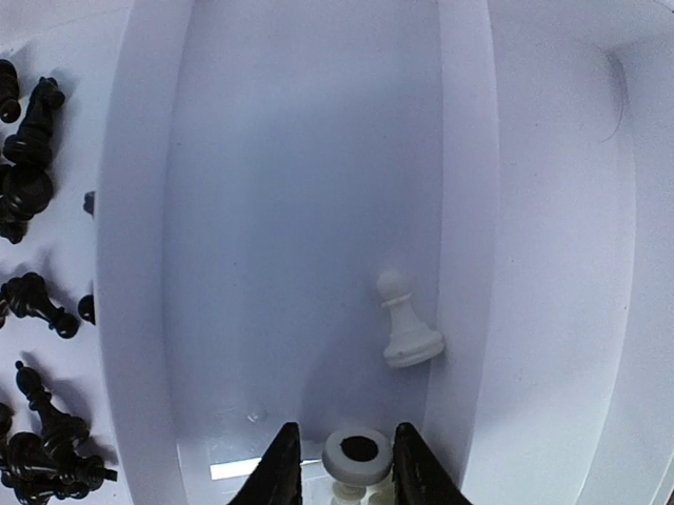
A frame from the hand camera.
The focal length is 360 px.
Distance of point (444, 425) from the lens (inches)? I'd estimate 3.3 in.
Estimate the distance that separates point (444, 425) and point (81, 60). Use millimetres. Roughly 159 mm.
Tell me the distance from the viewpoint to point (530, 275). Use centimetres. The depth is 9.8 cm.
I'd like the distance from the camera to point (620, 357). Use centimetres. The depth is 10.2 cm.
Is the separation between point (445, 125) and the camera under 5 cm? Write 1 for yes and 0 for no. 0
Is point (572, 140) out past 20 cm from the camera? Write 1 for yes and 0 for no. 0
